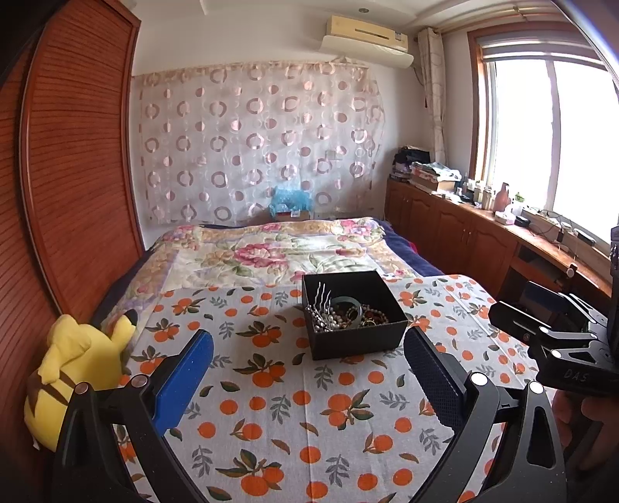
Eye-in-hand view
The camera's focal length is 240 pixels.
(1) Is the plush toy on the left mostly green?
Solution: No, it's mostly yellow.
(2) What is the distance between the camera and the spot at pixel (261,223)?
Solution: Roughly 2.16 meters from the viewpoint.
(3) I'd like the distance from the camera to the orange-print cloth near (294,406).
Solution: Approximately 0.24 meters.
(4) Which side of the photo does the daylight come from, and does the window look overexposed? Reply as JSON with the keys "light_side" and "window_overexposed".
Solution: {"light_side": "right", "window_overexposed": true}
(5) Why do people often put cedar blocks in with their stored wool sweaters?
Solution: The scent of cedar is thought to help keep clothes moths away.
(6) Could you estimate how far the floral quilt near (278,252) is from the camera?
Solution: Roughly 1.21 meters.
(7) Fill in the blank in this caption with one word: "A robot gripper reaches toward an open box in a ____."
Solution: Bedroom
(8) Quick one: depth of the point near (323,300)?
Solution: It's about 0.39 meters away.
